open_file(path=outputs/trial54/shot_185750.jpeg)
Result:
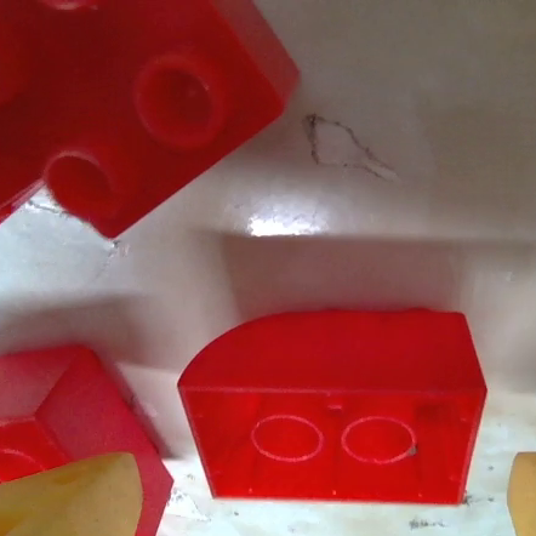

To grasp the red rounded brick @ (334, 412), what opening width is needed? 4.8 centimetres
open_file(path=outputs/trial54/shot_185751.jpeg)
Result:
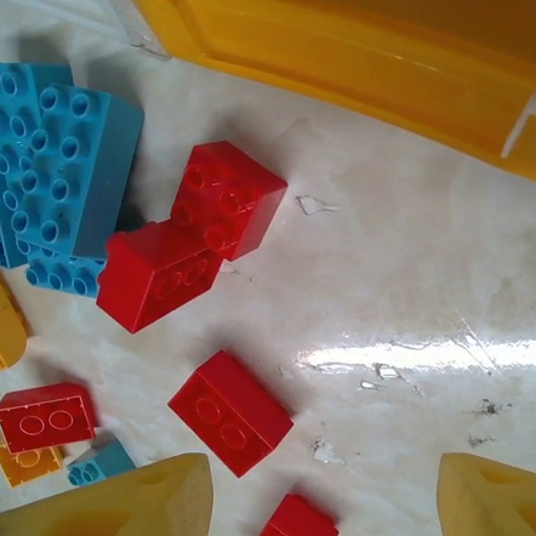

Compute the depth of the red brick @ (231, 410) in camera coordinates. 20.6 centimetres
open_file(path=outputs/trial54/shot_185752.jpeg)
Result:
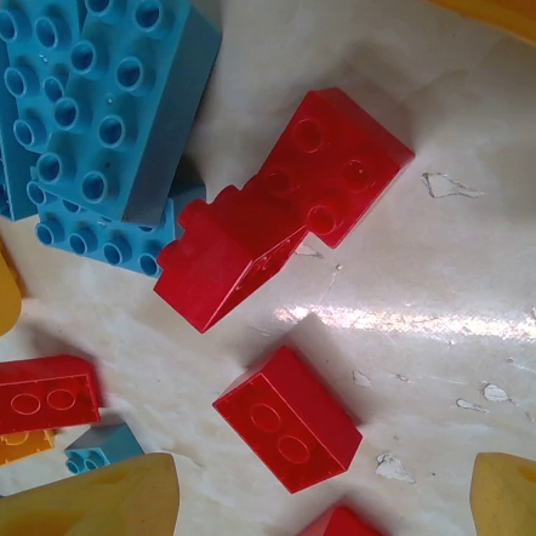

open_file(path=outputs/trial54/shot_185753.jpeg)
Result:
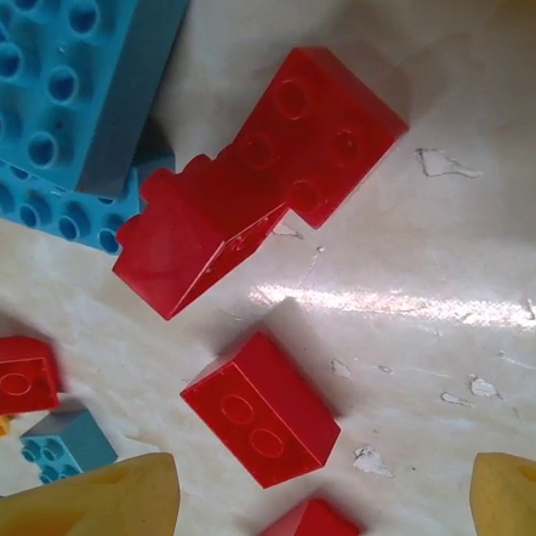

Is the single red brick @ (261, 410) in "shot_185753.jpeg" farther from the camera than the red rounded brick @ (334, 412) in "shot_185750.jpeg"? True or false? true
